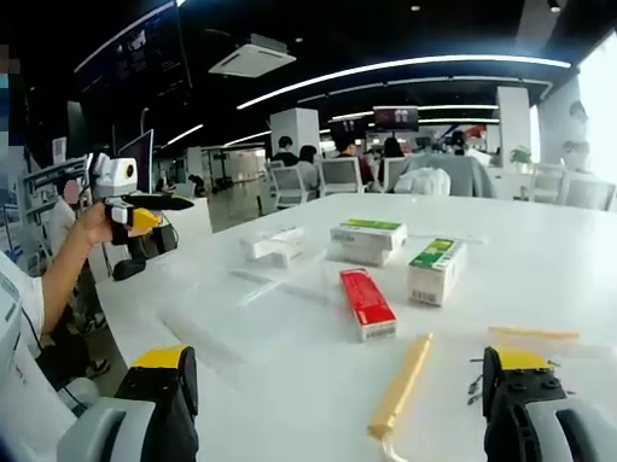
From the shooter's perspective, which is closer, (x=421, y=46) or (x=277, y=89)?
(x=421, y=46)

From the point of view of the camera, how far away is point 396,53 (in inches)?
130.24

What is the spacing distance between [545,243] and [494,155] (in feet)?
18.85

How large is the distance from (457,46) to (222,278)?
4.48 meters

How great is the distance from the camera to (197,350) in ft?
0.86

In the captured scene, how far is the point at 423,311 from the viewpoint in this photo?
28.3cm

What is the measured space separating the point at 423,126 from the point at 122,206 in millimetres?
6097

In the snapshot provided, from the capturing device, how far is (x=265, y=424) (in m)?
0.16

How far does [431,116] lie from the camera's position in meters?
5.05

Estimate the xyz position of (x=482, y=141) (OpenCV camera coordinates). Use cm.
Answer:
(393.5, -212.0, 466.3)

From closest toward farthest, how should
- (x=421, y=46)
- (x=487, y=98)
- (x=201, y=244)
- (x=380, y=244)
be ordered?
(x=380, y=244)
(x=201, y=244)
(x=421, y=46)
(x=487, y=98)

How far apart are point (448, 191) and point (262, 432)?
4.380 ft

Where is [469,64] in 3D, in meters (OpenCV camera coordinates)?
(2.968, -3.286, 3.443)

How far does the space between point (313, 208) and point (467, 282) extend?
75.5cm

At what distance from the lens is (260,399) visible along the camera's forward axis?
0.19 meters

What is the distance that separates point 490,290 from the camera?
29.1 cm

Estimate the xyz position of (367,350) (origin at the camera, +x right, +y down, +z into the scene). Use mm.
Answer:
(59, 123, 238)

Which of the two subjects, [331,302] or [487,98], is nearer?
[331,302]

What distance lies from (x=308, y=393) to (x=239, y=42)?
3.62 m

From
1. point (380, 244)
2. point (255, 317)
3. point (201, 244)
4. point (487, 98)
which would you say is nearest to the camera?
point (255, 317)

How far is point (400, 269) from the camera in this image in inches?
15.96

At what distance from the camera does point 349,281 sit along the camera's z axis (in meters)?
0.35

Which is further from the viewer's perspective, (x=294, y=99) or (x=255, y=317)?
(x=294, y=99)
